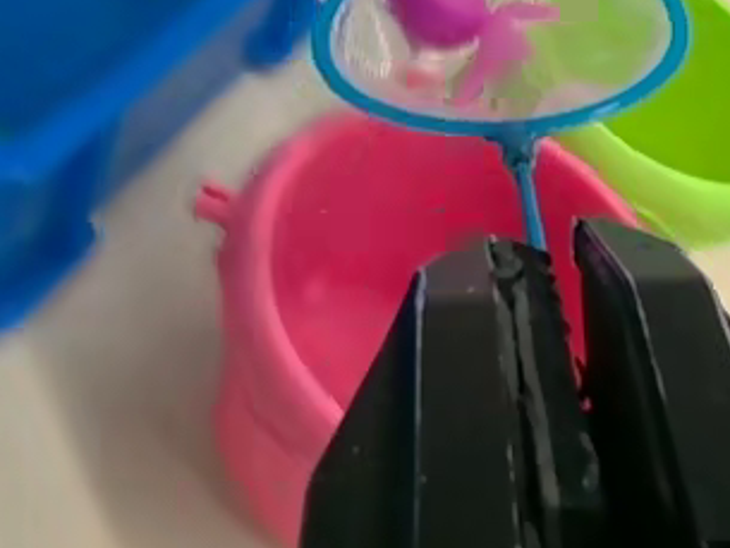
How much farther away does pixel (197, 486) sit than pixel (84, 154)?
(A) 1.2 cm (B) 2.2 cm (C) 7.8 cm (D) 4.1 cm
D
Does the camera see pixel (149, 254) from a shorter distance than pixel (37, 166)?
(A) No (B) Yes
A
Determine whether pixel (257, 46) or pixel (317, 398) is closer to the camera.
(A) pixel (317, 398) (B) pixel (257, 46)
A
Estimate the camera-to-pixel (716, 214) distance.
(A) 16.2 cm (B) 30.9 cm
B
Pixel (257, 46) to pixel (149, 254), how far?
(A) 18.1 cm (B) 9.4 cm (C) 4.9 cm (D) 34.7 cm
B
